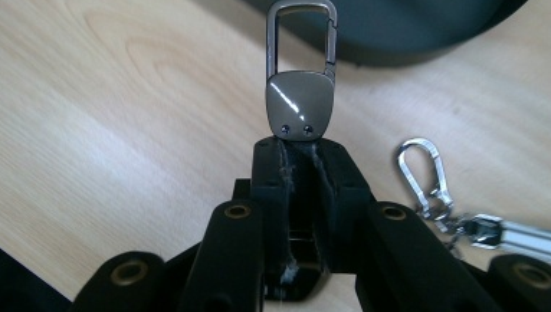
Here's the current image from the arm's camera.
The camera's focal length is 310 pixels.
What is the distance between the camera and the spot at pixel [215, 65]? about 6.9 inches
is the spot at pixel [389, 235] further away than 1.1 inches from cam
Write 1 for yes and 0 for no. 1
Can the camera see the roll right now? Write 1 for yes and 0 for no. 0
